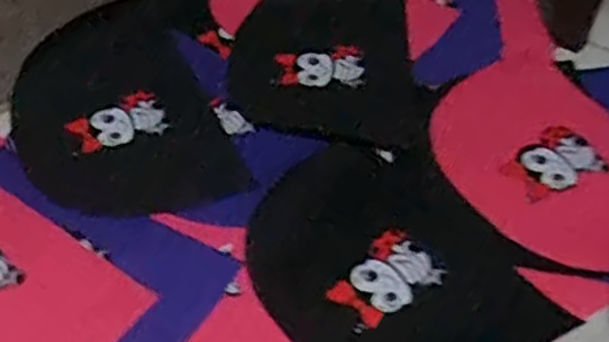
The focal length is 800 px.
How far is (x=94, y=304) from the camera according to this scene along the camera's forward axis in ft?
2.27

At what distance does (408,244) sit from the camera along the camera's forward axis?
0.74 metres

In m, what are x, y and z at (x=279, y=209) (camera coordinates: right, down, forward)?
(-0.024, 0.036, 0.746)

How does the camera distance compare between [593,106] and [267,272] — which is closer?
[267,272]

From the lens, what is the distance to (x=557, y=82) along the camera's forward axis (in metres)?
0.87

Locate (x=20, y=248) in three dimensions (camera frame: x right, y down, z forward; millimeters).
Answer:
(-262, 72, 720)

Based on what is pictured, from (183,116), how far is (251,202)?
146 mm

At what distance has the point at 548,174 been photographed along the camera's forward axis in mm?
819

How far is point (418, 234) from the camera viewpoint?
74.9 centimetres

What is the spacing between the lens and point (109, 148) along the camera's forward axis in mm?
814

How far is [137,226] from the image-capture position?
0.74m

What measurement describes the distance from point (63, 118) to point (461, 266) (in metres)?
0.43

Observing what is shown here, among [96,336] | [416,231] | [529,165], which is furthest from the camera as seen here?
[529,165]

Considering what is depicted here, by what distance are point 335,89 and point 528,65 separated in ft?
0.69

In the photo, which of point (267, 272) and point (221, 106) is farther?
point (221, 106)

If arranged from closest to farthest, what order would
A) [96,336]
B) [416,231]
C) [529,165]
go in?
[96,336] → [416,231] → [529,165]

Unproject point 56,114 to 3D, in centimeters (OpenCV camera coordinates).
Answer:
(-26.0, -6.0, 82.7)

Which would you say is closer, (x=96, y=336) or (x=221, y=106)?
(x=96, y=336)

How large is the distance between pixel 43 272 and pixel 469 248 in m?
0.39

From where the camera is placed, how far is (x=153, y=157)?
2.637 feet

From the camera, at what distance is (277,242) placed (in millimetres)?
727

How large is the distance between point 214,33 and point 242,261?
0.33 metres

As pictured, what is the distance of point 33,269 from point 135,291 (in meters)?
0.10
